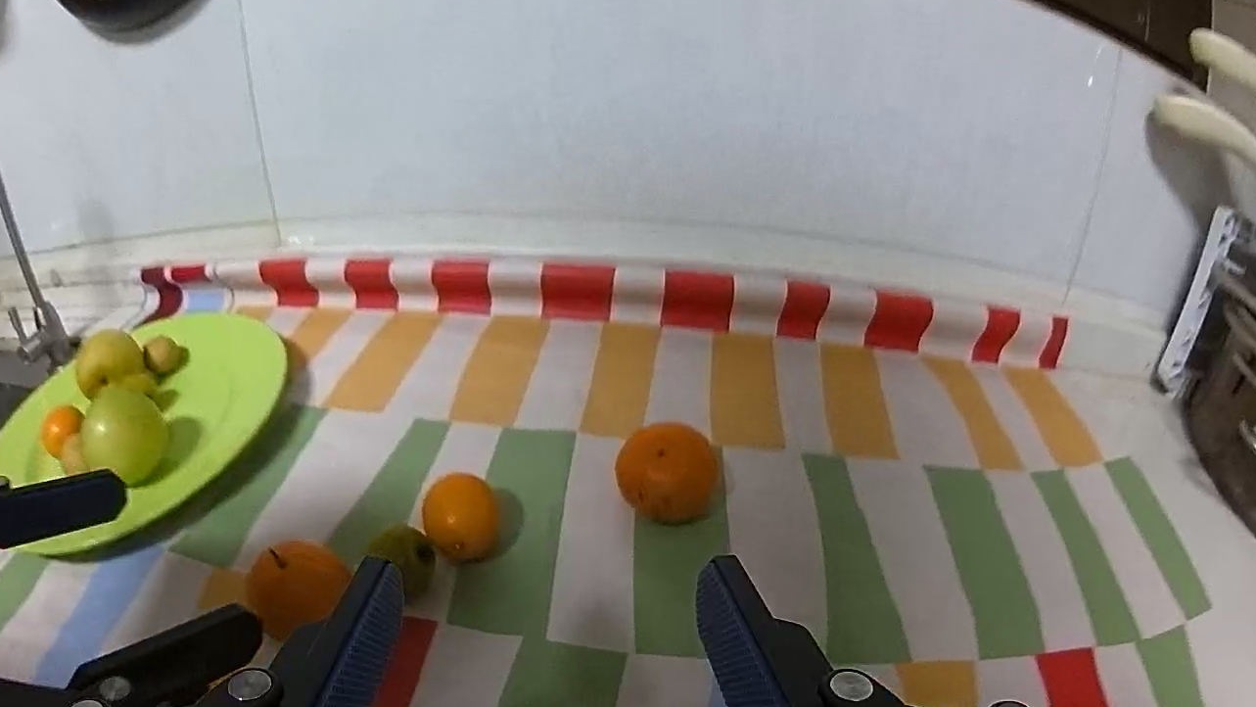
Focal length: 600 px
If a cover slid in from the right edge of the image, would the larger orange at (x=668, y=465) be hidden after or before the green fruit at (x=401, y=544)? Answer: before
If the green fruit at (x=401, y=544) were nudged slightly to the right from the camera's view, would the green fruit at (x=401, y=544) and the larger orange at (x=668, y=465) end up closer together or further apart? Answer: closer together
